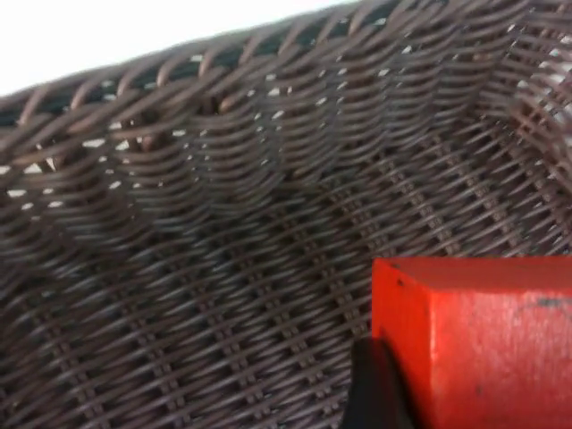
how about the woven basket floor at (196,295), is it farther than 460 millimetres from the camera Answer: nope
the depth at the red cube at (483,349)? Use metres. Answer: 0.084 metres
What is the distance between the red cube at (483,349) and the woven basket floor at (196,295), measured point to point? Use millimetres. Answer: 119 millimetres
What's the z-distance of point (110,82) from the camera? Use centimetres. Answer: 14.2 centimetres
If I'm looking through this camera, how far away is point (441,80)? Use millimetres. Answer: 201 millimetres
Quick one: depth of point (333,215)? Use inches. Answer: 8.1 inches
